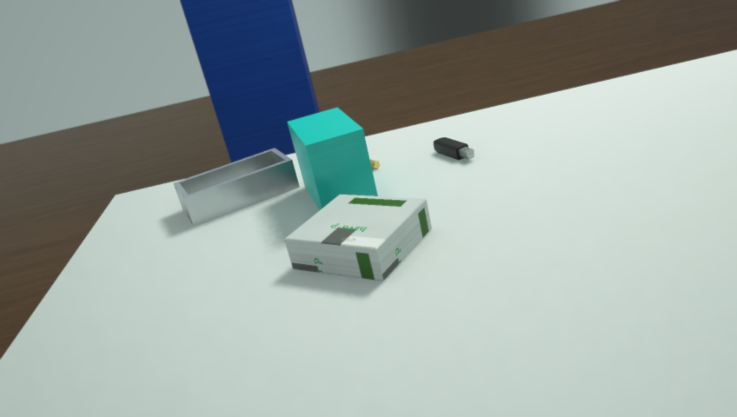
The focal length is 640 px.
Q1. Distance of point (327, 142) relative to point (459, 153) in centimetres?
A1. approximately 13.5cm

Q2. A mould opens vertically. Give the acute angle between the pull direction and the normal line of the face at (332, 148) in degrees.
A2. approximately 90°

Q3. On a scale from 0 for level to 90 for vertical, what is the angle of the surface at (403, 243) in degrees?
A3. approximately 90°

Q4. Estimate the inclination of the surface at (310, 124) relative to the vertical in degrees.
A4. approximately 90°

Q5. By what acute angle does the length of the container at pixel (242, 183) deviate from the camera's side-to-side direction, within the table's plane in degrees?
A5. approximately 27°

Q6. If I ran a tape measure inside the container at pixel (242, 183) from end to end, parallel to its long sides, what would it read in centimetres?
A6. approximately 9.2cm

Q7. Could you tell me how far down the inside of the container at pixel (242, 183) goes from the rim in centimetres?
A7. approximately 2.3cm

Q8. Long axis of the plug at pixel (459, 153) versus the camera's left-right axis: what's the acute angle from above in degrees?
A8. approximately 61°

